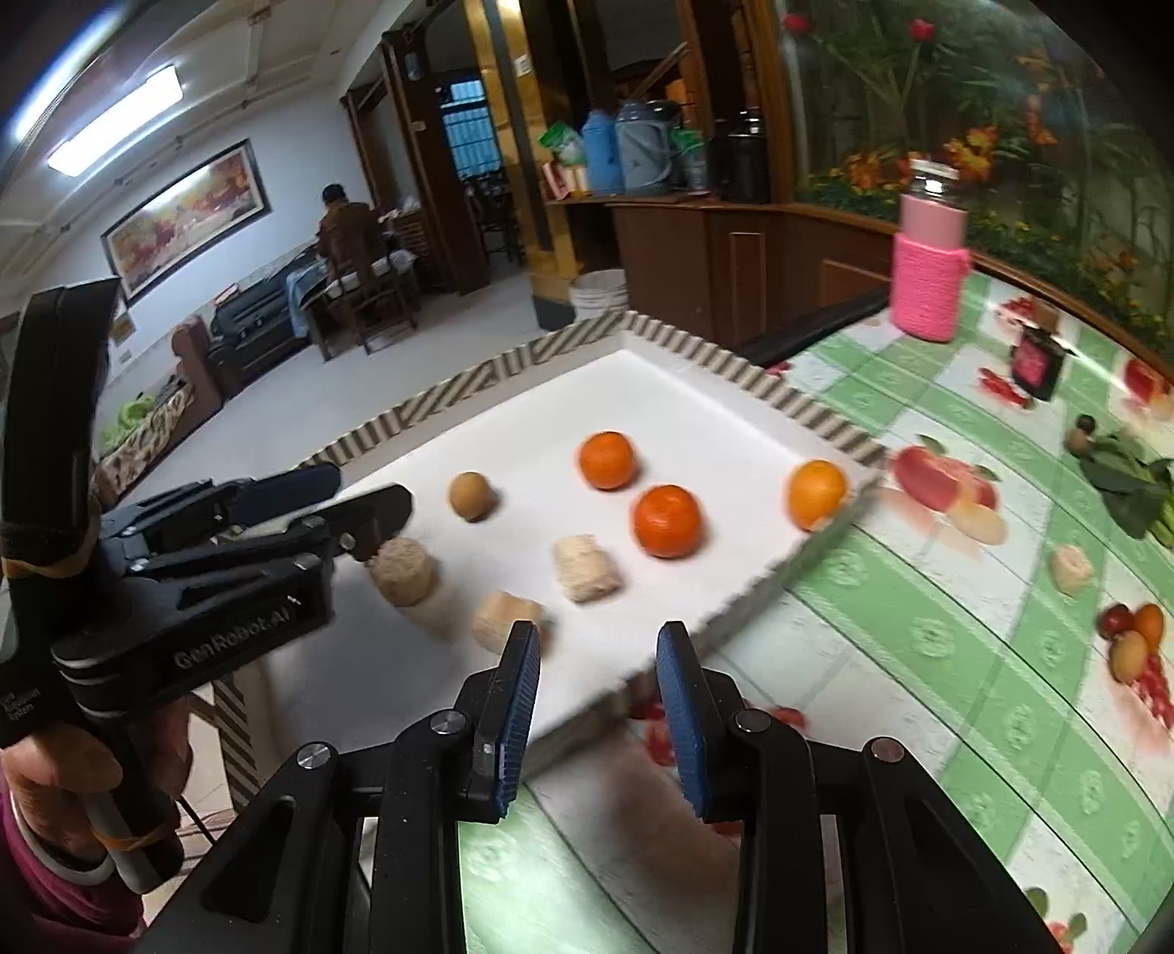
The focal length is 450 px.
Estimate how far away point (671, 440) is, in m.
0.258
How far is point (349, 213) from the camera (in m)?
2.105
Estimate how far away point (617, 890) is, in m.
0.120
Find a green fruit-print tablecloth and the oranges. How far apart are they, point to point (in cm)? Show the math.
Green fruit-print tablecloth: at (954, 661), depth ≈ 14.7 cm
Oranges: at (666, 519), depth ≈ 18.9 cm
Gap in the image plane ≈ 14.6 cm
Depth gap = 18.9 - 14.7 = 4.2 cm
Total distance = √(gap in the image plane² + depth gap²) = √(14.6² + 4.2²) = 15.2 cm
